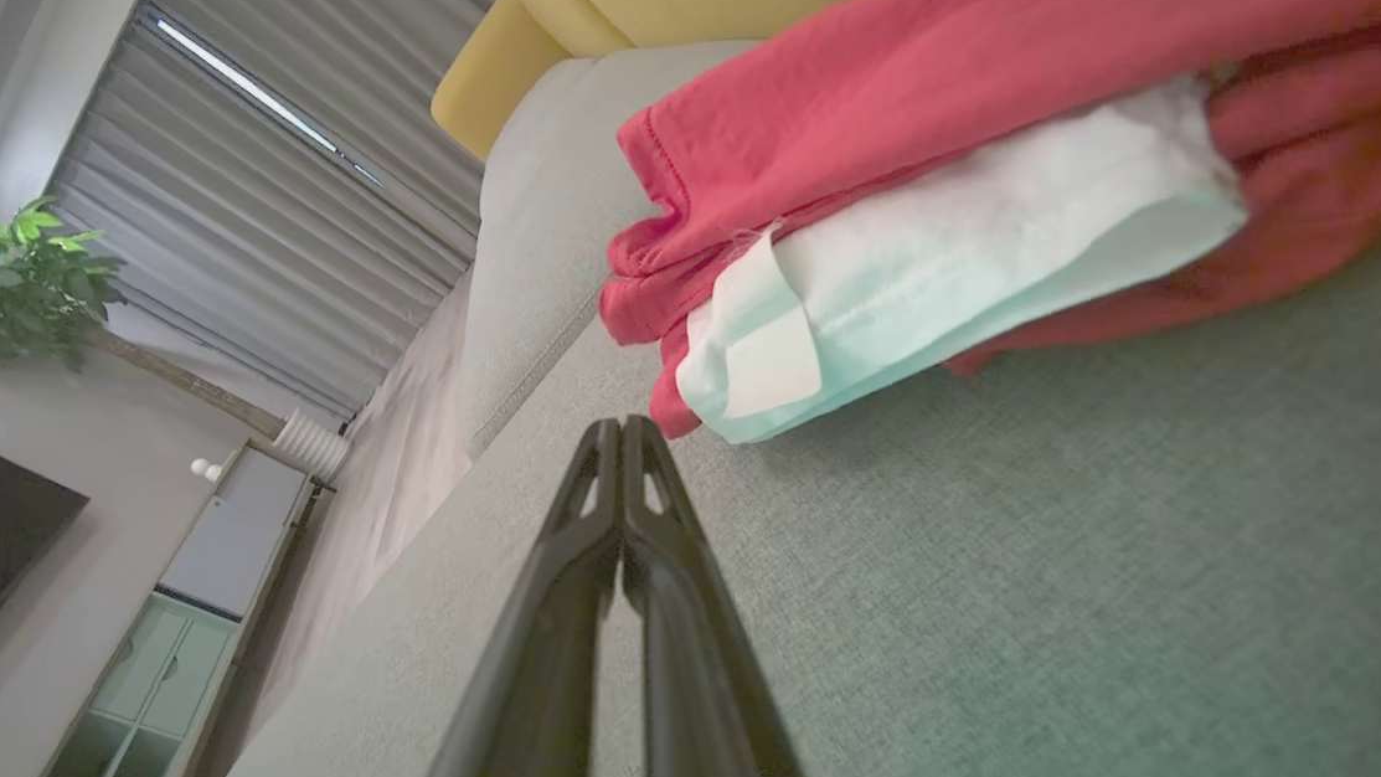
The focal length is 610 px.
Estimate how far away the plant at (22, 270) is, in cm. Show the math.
Real size ≈ 68.1 cm
Endpoints: (19, 210), (28, 359)
Apparent size = √((28 - 19)² + (359 - 210)²) = 149 px
Depth = focal length × real size / apparent size = 610 × 68.1 / 149 = 278.8 cm
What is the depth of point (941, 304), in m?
0.13
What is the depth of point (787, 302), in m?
0.16
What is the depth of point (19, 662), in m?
1.92
